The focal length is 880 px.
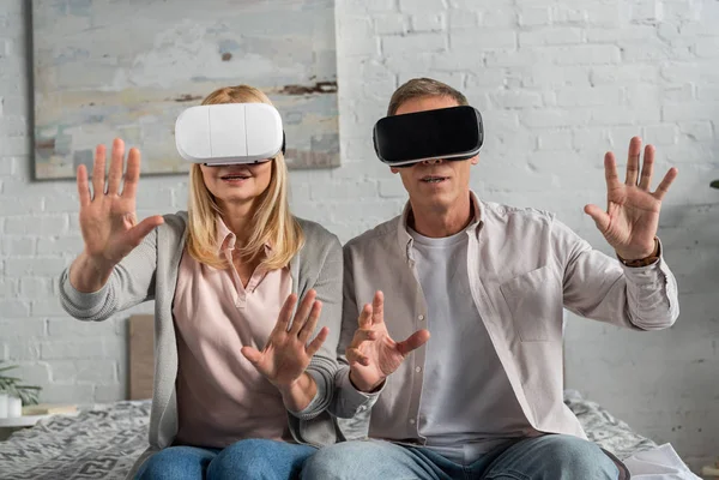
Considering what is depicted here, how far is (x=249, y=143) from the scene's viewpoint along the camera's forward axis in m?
1.71

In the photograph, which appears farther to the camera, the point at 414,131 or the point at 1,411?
the point at 1,411

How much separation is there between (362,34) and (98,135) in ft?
3.72

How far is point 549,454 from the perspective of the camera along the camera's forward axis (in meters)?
1.50

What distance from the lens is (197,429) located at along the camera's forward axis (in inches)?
67.9

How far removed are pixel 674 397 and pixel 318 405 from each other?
2.22 m

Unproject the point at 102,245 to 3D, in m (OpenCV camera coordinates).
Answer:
(-0.44, 0.01, 1.51)

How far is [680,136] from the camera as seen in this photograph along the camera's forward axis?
11.2 ft

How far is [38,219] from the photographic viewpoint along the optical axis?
11.7ft

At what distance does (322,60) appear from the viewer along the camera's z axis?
345cm

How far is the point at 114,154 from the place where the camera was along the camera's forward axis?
148cm

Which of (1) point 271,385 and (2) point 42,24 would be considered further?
(2) point 42,24

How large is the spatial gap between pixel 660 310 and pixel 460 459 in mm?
473

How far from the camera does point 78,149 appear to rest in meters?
3.56

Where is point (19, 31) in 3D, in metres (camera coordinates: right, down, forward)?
(-1.39, -0.85, 3.61)

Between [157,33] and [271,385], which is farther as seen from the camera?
[157,33]

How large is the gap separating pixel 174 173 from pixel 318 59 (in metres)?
0.73

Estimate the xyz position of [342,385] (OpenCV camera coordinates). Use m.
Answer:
(-0.03, 0.28, 1.69)

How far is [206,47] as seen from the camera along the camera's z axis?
3492mm

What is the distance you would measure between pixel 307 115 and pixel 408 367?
1.84 metres

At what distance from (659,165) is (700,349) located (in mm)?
732
